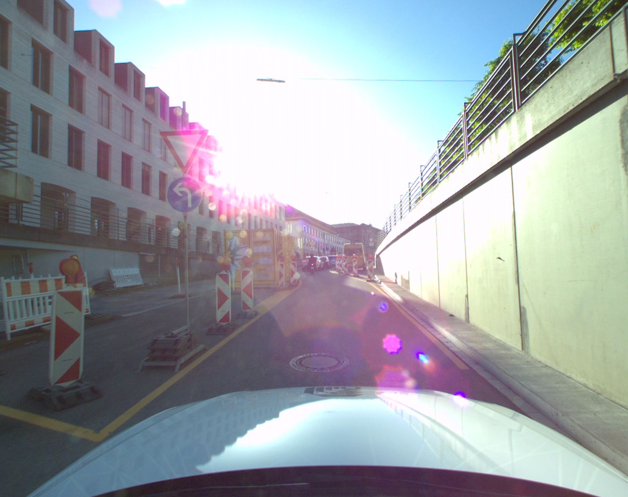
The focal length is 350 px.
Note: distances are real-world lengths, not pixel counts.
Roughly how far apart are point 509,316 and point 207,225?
3837 cm

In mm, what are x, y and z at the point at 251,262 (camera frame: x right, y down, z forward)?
(-2899, 666, 16303)

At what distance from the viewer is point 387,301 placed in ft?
36.3

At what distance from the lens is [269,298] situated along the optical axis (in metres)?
12.6

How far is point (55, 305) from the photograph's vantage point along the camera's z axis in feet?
12.6

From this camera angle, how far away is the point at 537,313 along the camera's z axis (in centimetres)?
428

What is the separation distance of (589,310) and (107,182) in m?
28.3

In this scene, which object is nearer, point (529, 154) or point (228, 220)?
point (529, 154)

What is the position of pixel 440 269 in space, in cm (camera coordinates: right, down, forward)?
(317, 53, 857)

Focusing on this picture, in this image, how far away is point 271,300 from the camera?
39.4 ft

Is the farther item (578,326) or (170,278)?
(170,278)

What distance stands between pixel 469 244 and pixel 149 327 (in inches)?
272

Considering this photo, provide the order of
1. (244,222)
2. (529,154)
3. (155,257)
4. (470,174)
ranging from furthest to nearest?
(244,222) > (155,257) > (470,174) > (529,154)

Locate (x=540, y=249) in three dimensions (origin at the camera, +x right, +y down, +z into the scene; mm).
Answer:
(2813, 17, 4192)

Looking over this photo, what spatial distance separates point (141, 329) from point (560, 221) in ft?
25.5

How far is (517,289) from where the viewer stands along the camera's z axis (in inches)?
188

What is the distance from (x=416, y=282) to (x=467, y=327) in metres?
5.03

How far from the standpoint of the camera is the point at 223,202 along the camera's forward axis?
146ft

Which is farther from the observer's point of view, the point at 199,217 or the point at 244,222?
the point at 244,222

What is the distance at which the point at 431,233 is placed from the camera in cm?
925

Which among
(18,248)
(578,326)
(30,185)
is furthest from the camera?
(18,248)

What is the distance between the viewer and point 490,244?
221 inches

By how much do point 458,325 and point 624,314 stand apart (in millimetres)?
3741
